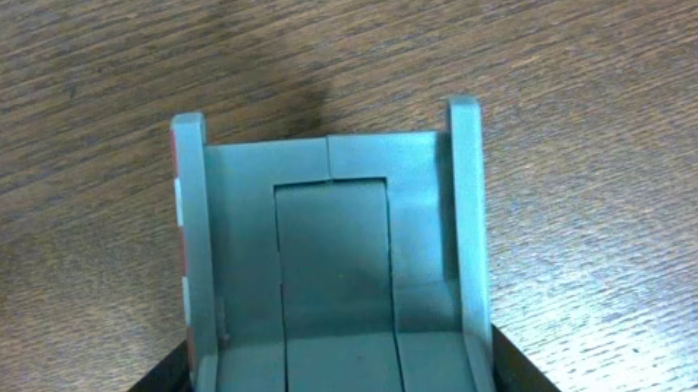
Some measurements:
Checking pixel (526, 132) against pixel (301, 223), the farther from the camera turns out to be pixel (526, 132).
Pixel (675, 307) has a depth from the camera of 15 centimetres.
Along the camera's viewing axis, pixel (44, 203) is 13 centimetres out.
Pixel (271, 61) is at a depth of 13 centimetres.
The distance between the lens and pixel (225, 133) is 13 centimetres.
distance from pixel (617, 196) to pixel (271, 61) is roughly 11 centimetres
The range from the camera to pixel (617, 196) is 14 centimetres.
